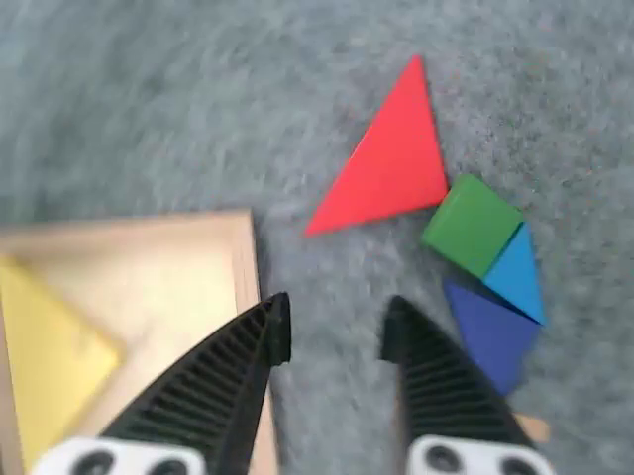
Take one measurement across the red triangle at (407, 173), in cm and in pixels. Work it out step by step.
Real size ≈ 4.6 cm
Endpoints: (359, 143), (444, 196)
Apparent size = √((444 - 359)² + (196 - 143)²) = 100 px
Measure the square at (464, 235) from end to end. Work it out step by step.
Real size ≈ 3.7 cm
Endpoints: (449, 259), (494, 192)
Apparent size = √((494 - 449)² + (259 - 192)²) = 81 px
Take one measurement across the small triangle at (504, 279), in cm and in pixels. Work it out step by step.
Real size ≈ 2.4 cm
Endpoints: (485, 283), (536, 273)
Apparent size = √((536 - 485)² + (283 - 273)²) = 52 px
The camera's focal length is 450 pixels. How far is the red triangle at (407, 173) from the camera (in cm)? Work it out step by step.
Distance from the camera = focal length × real size / apparent size = 450 × 4.6 / 100 = 20.7 cm
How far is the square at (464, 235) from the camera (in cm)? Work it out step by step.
Distance from the camera = focal length × real size / apparent size = 450 × 3.7 / 81 = 20.6 cm
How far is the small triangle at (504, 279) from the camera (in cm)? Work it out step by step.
Distance from the camera = focal length × real size / apparent size = 450 × 2.4 / 52 = 20.8 cm
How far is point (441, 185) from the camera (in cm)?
20.7
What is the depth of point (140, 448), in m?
0.072
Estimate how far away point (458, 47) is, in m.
0.214
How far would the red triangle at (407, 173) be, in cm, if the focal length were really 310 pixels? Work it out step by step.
Distance from the camera = focal length × real size / apparent size = 310 × 4.6 / 100 = 14.3 cm
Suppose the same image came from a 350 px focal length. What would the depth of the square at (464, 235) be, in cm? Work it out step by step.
Distance from the camera = focal length × real size / apparent size = 350 × 3.7 / 81 = 16.0 cm
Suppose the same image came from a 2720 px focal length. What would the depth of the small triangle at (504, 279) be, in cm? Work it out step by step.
Distance from the camera = focal length × real size / apparent size = 2720 × 2.4 / 52 = 125.5 cm
